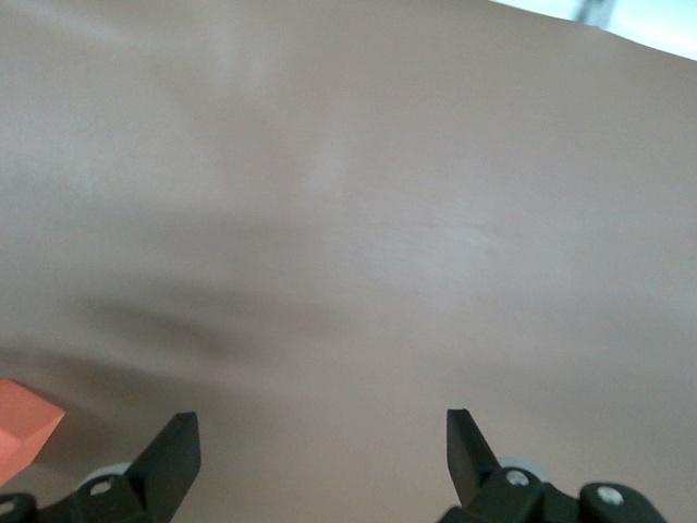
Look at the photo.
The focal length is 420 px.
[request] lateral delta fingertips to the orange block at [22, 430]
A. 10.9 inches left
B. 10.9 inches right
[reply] A
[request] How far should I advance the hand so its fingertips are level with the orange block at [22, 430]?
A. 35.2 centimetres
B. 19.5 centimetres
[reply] B
